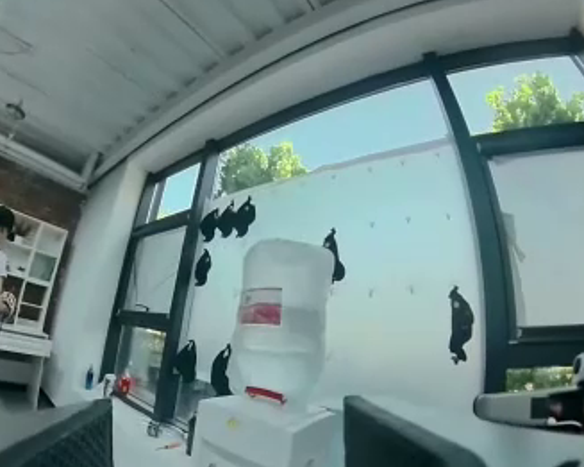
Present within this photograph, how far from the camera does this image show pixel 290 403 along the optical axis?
0.616 metres

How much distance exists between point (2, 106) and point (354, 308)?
12.224 feet

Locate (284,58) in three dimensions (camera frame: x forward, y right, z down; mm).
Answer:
(1632, -7, -1134)

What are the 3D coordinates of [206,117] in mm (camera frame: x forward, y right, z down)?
(1965, -632, -921)

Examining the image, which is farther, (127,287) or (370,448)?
(127,287)

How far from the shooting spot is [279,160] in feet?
5.991

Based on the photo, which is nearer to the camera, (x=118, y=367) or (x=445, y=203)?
(x=445, y=203)

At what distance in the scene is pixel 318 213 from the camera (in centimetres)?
147.8

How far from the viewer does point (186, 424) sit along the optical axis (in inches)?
51.73

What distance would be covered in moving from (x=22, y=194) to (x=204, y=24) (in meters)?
2.741

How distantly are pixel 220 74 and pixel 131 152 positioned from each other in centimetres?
139.8

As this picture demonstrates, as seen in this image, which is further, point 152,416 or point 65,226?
point 65,226

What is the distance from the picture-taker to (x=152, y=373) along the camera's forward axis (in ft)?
5.520

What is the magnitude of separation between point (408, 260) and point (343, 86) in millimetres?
1204

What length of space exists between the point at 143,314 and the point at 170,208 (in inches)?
40.34

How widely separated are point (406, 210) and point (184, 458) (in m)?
1.590

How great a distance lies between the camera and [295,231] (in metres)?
1.504

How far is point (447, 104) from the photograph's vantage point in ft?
4.088

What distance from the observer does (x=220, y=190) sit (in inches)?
79.71

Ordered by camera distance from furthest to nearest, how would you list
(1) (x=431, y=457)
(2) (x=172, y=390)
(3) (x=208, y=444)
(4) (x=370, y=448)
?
(2) (x=172, y=390) → (3) (x=208, y=444) → (4) (x=370, y=448) → (1) (x=431, y=457)

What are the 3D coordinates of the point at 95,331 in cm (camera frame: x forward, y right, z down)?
(186.3, -171.2, 85.1)

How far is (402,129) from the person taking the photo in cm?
144.8

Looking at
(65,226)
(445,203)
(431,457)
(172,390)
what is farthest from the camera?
(65,226)
